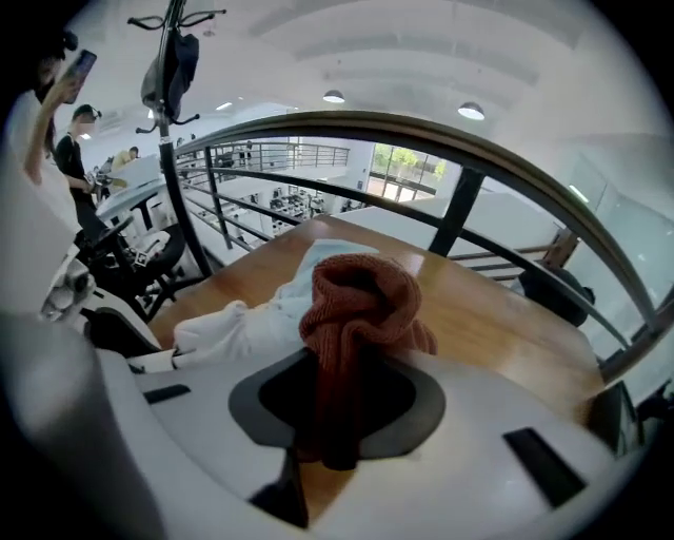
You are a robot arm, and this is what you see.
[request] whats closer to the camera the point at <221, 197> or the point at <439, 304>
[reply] the point at <439, 304>
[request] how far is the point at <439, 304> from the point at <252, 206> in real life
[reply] 0.931 metres
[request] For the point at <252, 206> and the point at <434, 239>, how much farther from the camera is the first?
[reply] 0.359 metres
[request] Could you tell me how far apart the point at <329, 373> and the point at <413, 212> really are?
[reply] 0.452 metres
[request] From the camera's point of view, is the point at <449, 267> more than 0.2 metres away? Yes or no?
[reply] yes
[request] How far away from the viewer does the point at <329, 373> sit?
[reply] 0.084 metres
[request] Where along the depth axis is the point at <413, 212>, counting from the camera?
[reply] 0.419 metres
